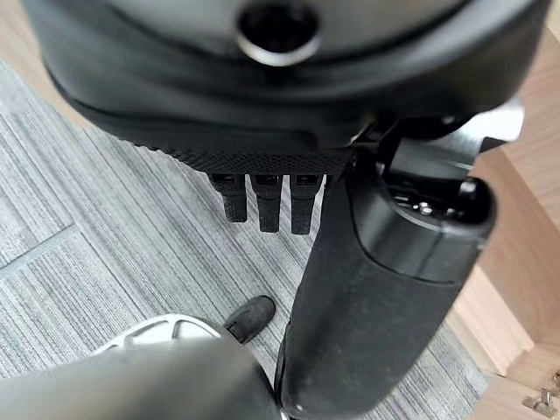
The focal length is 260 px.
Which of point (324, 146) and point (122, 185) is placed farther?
point (122, 185)

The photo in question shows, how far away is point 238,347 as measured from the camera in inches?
4.76

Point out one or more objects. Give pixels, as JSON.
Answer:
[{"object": "wooden panel", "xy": [525, 219]}]

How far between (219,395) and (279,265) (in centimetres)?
45.5

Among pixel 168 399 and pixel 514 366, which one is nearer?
pixel 168 399

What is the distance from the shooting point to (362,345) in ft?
0.213

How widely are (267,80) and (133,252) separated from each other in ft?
1.888

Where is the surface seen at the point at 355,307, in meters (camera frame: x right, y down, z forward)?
(0.015, 0.020, 0.061)

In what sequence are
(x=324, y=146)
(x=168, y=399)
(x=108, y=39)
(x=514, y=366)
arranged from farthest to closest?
(x=514, y=366) > (x=168, y=399) > (x=324, y=146) > (x=108, y=39)

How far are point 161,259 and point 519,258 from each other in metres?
0.677

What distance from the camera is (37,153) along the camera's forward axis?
529 millimetres

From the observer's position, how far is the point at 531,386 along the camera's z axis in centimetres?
44.0

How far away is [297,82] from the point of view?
0.046m

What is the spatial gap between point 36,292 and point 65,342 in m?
0.109

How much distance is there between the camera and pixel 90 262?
1.681 ft

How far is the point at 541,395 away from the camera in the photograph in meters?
0.416

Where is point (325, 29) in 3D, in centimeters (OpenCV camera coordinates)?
(0.5, -2.9, 4.1)

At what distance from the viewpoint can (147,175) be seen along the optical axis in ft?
1.784
